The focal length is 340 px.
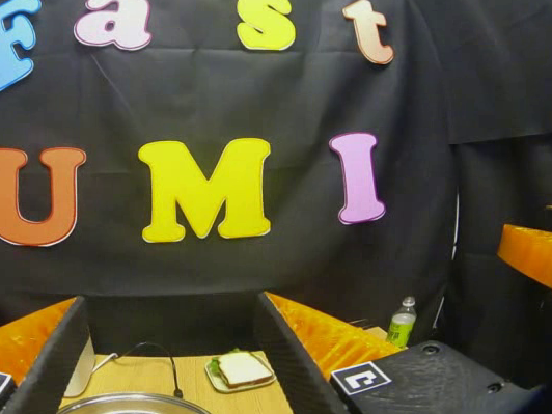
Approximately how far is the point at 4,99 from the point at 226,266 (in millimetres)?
788

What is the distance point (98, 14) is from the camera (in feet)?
2.186

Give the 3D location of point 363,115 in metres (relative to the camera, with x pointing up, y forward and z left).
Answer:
(0.291, 0.938, -0.274)

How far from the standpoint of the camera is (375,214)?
0.970m

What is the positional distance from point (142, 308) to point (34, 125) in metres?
0.619

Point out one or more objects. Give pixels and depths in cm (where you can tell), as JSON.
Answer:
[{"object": "cable", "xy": [174, 373]}, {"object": "green bottle", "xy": [401, 321], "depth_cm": 69.5}]

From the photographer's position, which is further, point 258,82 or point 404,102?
point 404,102

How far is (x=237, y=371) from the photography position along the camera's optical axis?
2.201 ft

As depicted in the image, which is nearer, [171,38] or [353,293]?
[171,38]

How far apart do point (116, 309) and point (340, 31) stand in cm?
112.6

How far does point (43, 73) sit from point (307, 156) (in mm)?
768

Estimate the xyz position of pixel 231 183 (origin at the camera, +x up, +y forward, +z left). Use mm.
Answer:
(69, 837, 112)

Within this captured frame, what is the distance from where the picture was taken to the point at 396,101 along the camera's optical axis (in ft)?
3.113

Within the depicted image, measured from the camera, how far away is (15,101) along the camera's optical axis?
61.6 cm

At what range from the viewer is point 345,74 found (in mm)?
905

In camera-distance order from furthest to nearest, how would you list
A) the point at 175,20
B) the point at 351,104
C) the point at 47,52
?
the point at 351,104
the point at 175,20
the point at 47,52

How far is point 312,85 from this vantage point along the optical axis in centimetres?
88.9

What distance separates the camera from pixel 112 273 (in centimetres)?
75.1
